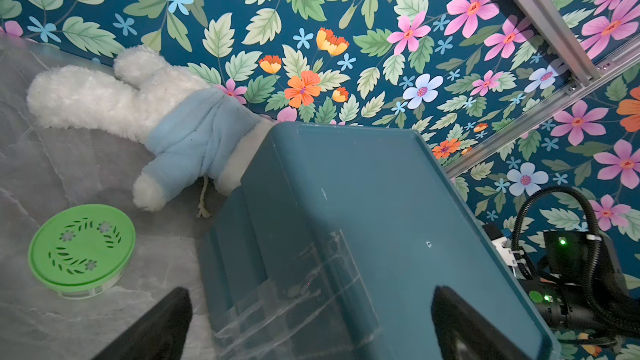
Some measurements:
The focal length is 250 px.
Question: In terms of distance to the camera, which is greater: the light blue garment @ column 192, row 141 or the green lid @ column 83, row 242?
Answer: The light blue garment is more distant.

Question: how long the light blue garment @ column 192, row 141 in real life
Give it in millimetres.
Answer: I'd put the light blue garment @ column 192, row 141 at 128 millimetres.

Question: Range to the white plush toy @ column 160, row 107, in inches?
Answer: Around 11.4 inches.

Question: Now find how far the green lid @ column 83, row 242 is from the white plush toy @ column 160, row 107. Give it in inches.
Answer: ~5.8 inches

